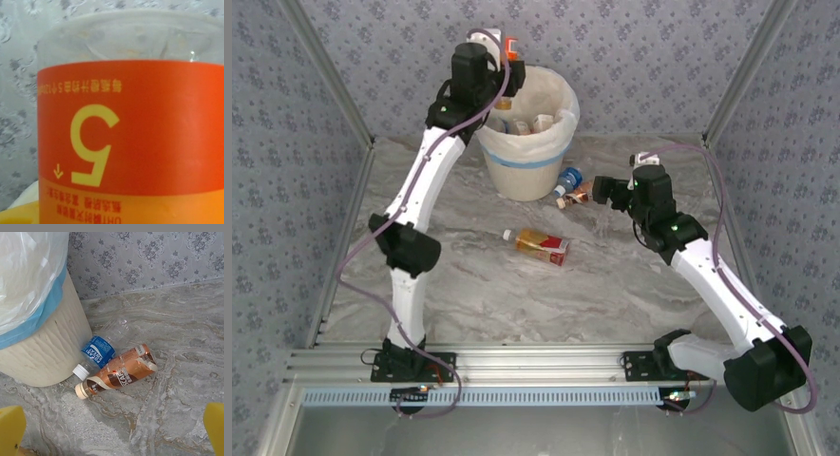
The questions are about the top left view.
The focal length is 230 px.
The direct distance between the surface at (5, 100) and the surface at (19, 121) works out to 34 mm.
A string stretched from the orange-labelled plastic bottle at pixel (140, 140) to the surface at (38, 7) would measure 228 mm.
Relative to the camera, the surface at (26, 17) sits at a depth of 235 mm.
